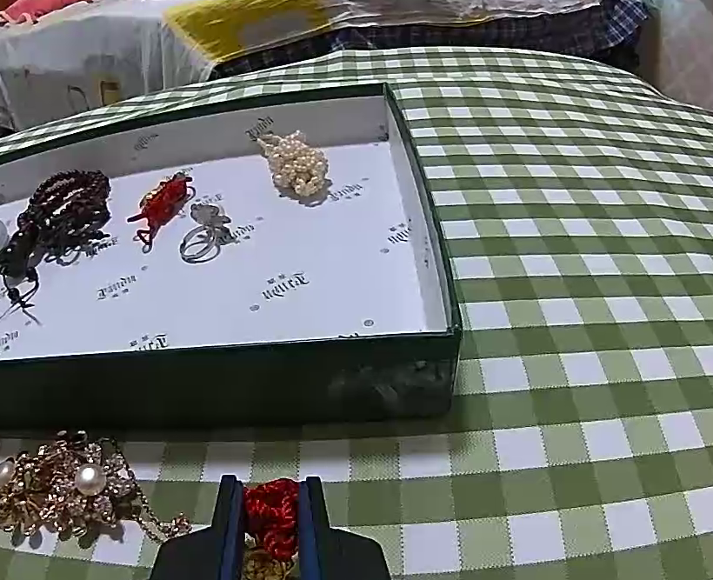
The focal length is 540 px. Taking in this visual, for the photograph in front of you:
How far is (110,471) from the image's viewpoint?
133 millimetres

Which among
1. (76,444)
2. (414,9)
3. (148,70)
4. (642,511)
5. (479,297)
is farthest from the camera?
(414,9)

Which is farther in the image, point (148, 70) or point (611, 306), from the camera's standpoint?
point (148, 70)

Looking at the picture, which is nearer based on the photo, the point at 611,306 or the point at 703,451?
the point at 703,451

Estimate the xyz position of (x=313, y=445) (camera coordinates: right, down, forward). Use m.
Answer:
(-0.012, 0.046, 0.153)

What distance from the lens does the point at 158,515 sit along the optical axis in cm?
13.5

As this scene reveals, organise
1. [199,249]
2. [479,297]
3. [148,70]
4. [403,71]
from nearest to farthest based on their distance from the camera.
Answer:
[479,297] → [199,249] → [403,71] → [148,70]

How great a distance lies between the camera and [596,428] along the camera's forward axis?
0.151 metres

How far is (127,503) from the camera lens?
0.138m

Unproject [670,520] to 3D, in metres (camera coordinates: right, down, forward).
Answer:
(0.092, 0.060, 0.123)

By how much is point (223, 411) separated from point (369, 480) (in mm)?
47

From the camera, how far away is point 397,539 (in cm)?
12.8

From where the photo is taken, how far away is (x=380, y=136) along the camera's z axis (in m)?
0.310

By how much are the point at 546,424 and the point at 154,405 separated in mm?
119

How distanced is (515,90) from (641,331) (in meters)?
0.253

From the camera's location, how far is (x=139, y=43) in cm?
58.7

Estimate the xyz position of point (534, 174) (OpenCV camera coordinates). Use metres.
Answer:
(0.098, -0.065, 0.279)

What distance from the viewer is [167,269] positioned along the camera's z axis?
0.227m

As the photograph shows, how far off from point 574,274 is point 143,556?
0.616 feet

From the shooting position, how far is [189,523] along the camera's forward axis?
0.133 metres

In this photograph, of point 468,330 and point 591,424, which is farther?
point 468,330

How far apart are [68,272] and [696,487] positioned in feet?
0.900

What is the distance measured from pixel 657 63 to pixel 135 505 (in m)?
1.785
